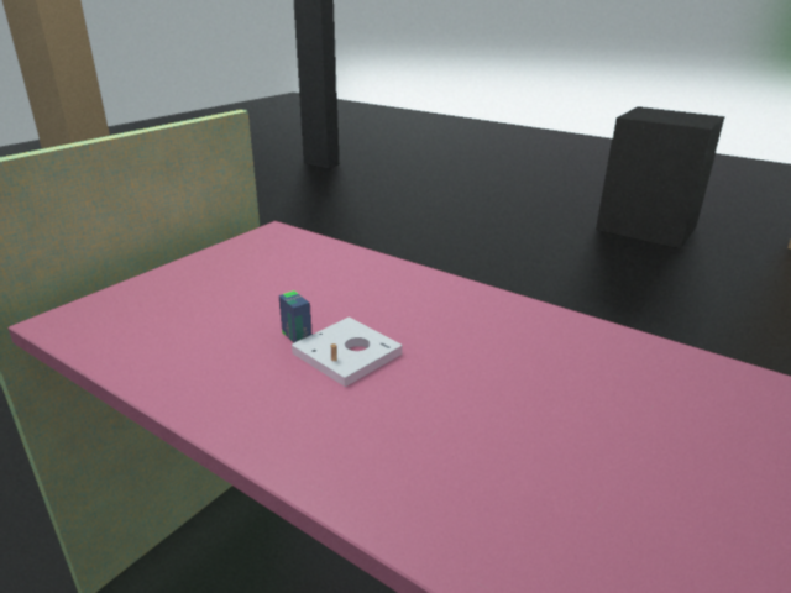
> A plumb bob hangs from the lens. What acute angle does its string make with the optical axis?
62 deg.
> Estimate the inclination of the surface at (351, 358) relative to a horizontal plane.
0 deg.
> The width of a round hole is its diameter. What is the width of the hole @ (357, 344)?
0.036 metres.
